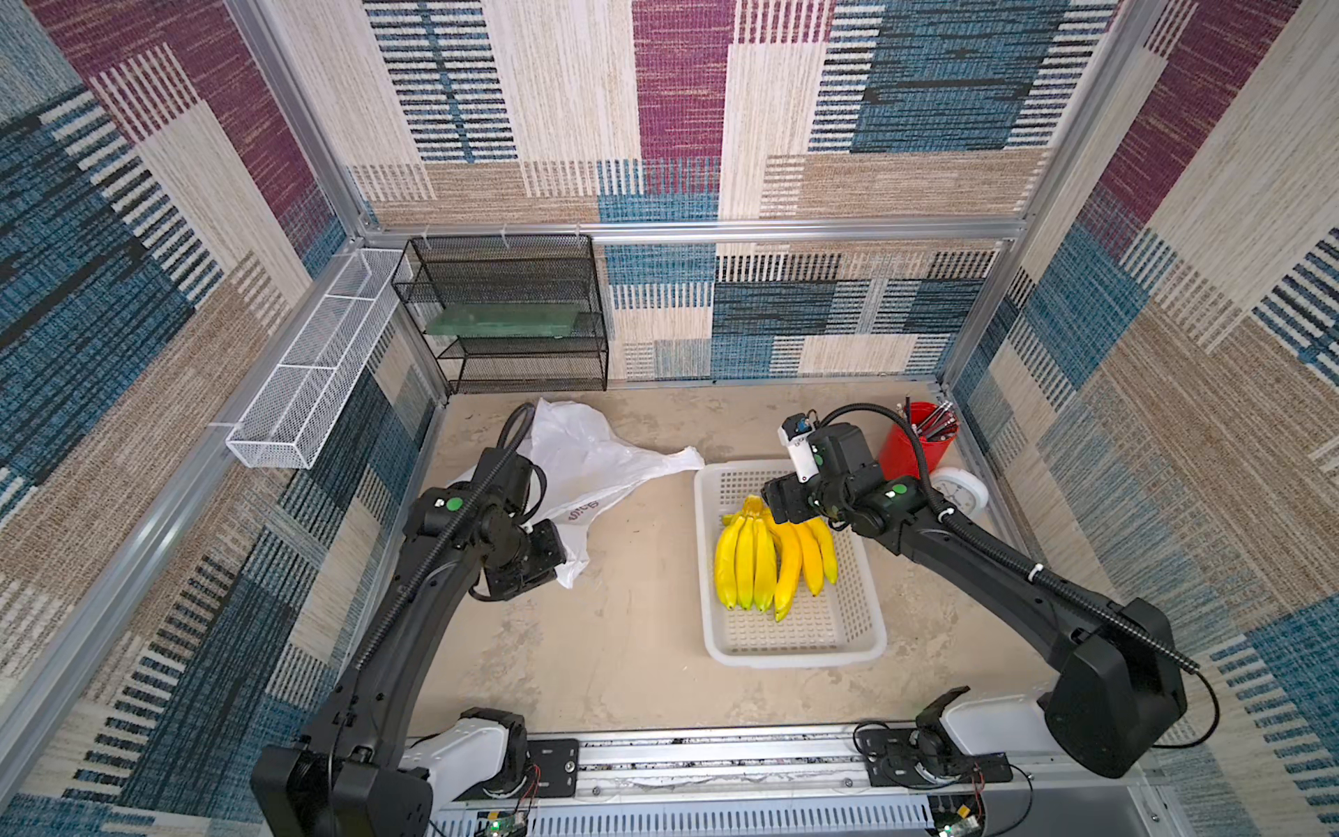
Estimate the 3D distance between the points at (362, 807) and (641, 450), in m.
0.696
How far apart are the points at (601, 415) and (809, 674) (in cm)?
59.8
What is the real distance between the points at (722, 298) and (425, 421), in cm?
72.6
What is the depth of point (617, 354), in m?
1.206
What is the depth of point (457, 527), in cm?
49.8
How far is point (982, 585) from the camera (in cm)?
50.6
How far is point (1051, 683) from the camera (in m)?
0.522
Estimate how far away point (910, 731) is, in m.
0.772
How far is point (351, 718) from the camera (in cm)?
39.7
